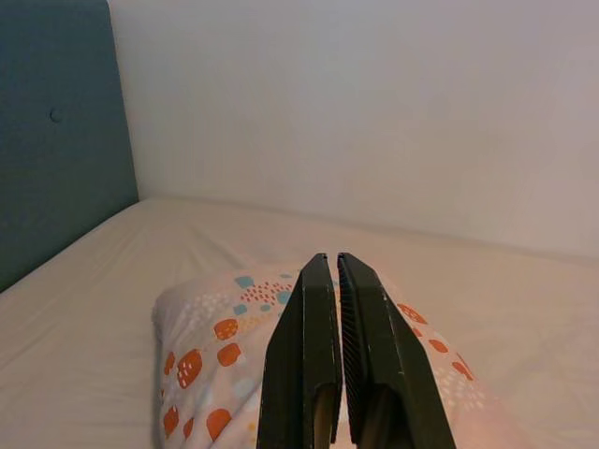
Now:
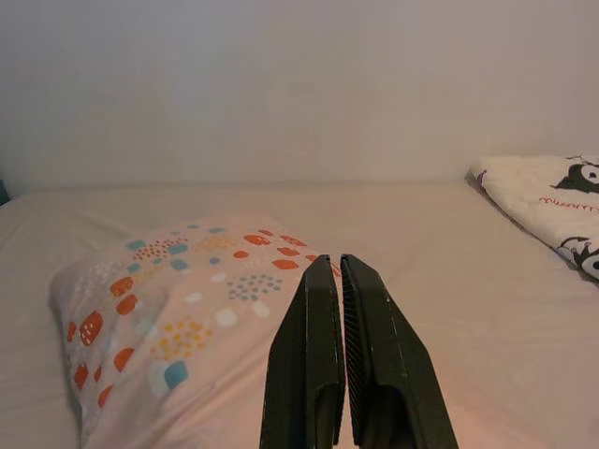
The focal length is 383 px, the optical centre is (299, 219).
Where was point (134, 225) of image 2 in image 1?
[241, 249]
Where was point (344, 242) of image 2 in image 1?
[460, 317]
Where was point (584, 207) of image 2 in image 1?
out of view
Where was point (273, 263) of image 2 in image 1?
hidden
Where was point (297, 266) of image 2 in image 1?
hidden
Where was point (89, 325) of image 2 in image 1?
[187, 365]
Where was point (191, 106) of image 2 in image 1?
[318, 137]
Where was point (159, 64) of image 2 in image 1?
[295, 93]
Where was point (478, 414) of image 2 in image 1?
out of view
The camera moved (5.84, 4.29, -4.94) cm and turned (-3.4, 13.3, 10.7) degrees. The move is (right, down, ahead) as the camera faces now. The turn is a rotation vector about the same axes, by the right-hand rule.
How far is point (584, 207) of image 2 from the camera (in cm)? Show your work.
In image 1: out of view, so can't triangulate
Depth by eye ≈ 91.9 cm
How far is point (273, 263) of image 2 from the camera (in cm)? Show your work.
In image 1: hidden, so can't triangulate
Depth by eye ≈ 49.1 cm
